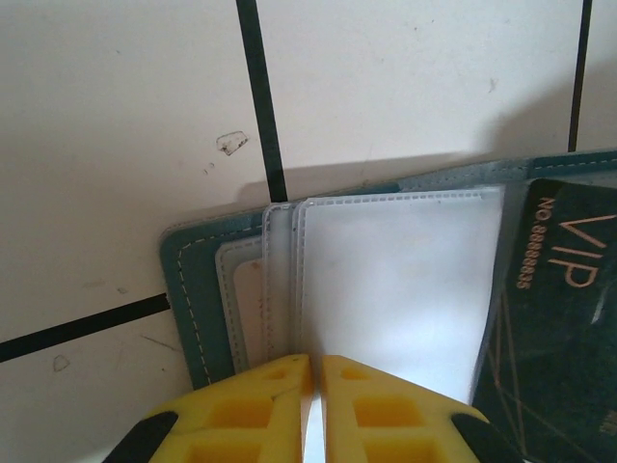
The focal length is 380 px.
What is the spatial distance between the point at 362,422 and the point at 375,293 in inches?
1.24

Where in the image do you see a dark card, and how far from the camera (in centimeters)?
(564, 290), 9.2 centimeters

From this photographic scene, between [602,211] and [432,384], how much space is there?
6.3 centimetres

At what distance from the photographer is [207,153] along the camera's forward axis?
0.077m

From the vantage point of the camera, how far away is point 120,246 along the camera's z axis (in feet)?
0.247

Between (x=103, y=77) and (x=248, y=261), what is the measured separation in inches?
1.71

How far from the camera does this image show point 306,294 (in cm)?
8.7

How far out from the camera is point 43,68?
0.063m

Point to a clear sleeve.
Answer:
(395, 280)

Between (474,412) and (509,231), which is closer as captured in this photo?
(474,412)

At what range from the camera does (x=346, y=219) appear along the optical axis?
86 millimetres

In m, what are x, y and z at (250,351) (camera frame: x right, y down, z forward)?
(-0.013, 0.027, 0.088)

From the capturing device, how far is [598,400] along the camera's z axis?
9.5 centimetres

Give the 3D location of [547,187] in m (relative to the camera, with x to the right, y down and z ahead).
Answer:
(0.060, -0.012, 0.095)

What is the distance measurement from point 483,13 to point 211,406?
0.108 metres

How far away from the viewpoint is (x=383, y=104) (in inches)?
3.54

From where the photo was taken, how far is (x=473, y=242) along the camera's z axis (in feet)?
0.328

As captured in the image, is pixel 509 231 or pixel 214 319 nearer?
pixel 214 319
